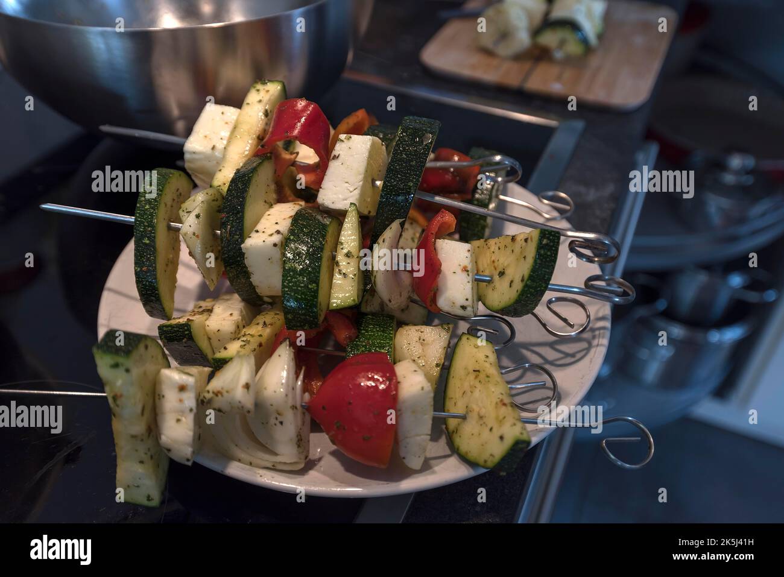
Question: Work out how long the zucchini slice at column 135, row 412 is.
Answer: about 74 mm

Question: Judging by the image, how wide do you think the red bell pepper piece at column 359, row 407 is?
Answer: about 38 mm

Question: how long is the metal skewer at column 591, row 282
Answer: about 303 mm

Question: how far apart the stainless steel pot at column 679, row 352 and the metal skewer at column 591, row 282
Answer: about 427 mm

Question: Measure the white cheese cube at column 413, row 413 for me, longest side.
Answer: about 47 mm

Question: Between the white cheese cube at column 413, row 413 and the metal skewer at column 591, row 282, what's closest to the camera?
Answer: the white cheese cube

